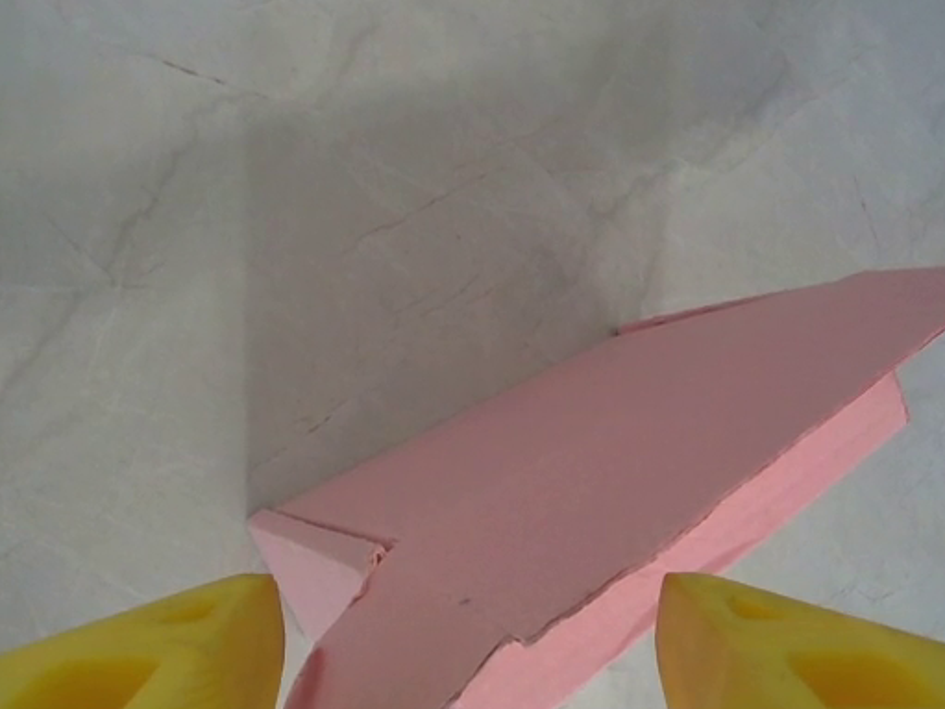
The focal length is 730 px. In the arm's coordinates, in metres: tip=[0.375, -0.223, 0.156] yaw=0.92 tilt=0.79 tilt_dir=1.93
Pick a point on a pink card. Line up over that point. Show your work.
Pink card: at (479, 567)
Going straight down, the gripper lands at: (436, 603)
Gap right in the picture ≈ 0.010 m
Gap up in the picture ≈ 0.004 m
Picture right, in the arm's axes = (cos(yaw), sin(yaw)) = (cos(0.92), sin(0.92)) = (0.606, 0.796)
Picture up, in the arm's axes = (-sin(yaw), cos(yaw)) = (-0.796, 0.606)
Move = gap right × picture right + gap up × picture up = 0.010 × (0.606, 0.796) + 0.004 × (-0.796, 0.606) = (0.003, 0.010) m
Target = tip + move = (0.375, -0.223) + (0.003, 0.010) = (0.378, -0.213) m
Length of the move = √(0.003² + 0.010²) = 0.010 m
Lined up before moving (within 0.02 m)? 0.010 < 0.02, so yes
